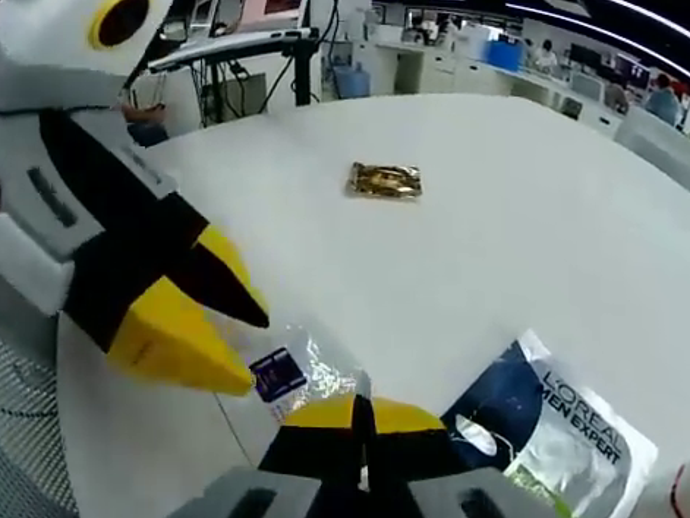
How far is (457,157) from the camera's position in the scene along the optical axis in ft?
1.048

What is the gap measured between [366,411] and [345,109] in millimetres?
466

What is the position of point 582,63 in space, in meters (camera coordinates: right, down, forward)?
(3.495, -2.996, 2.876)

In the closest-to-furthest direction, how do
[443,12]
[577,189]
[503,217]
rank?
[503,217]
[577,189]
[443,12]

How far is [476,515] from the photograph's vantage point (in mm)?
43

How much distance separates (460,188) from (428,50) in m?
2.861

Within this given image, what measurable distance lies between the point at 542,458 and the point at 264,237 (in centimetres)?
20.5

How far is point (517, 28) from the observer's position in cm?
346.1

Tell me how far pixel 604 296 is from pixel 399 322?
0.157 metres

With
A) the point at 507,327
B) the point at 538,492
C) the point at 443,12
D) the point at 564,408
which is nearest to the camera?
the point at 538,492

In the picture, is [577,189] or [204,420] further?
[577,189]

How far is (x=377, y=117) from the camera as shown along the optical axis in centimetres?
42.1

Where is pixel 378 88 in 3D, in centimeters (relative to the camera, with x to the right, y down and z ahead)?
(35.4, -193.4, 309.8)

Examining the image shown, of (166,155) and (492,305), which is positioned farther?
(166,155)

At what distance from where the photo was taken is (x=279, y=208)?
232 mm

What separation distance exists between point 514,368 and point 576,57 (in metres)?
5.427

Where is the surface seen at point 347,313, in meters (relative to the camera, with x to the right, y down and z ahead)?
(0.001, 0.028, 0.158)

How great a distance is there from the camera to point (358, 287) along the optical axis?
0.564 feet

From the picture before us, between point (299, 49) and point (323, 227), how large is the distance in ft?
1.479

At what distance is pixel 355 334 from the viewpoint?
0.149 metres

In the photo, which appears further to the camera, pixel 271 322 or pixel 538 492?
pixel 271 322

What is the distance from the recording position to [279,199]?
242 mm

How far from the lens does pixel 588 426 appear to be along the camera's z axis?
0.317ft
